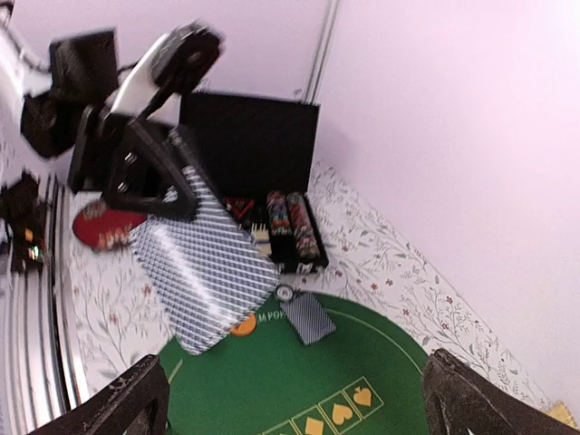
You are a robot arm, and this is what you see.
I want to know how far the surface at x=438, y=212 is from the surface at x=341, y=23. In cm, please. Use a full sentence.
As the crow flies, the surface at x=438, y=212 to the surface at x=341, y=23 is 55.9 cm.
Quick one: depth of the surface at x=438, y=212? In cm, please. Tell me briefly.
The surface at x=438, y=212 is at a depth of 61.8 cm.
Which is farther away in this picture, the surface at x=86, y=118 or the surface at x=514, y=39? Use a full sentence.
Checking the surface at x=86, y=118 against the surface at x=514, y=39, the farther from the camera turns out to be the surface at x=514, y=39.
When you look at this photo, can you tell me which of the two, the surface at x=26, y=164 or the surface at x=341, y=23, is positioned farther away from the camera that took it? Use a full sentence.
Ranking the surface at x=26, y=164 and the surface at x=341, y=23 by depth, the farther comes out as the surface at x=341, y=23.
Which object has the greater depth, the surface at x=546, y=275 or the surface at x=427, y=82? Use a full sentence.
Checking the surface at x=546, y=275 against the surface at x=427, y=82, the farther from the camera turns out to be the surface at x=427, y=82.
